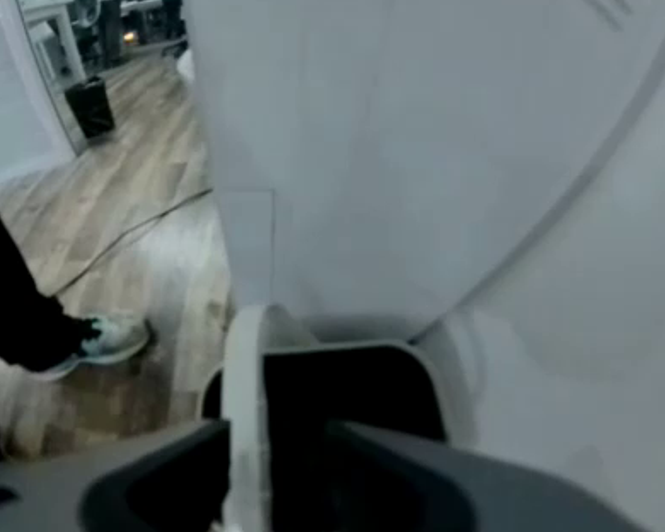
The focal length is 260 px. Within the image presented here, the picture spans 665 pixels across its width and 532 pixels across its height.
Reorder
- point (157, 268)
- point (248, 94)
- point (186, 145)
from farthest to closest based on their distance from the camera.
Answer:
point (186, 145)
point (157, 268)
point (248, 94)

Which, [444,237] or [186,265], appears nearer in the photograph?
[444,237]

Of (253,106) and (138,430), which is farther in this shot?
(138,430)

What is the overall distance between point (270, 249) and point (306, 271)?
1.60 inches

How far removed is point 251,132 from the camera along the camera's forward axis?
12.2 cm

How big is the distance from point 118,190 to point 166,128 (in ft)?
1.52

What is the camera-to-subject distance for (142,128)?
0.93 meters

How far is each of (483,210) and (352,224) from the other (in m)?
0.10

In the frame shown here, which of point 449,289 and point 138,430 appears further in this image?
point 138,430

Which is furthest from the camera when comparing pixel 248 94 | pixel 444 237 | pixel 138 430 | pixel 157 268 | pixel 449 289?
pixel 157 268

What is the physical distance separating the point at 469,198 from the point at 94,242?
0.80 m

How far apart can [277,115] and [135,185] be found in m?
0.85

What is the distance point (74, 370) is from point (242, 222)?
1.742 ft

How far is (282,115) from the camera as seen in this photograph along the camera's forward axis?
118mm

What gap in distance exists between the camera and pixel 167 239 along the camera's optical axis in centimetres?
57.0

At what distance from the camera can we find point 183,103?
1.14 m

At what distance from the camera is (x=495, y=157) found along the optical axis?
145mm

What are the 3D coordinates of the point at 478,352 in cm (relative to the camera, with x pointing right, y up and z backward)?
(17.7, -9.7, -28.7)

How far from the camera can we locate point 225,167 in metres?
0.14

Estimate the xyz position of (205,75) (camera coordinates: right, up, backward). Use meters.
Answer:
(-0.053, 0.089, -0.096)

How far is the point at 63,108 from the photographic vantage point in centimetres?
74.8

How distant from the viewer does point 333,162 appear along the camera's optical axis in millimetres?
143

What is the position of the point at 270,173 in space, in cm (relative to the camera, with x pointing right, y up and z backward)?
(-3.4, 5.4, -14.3)
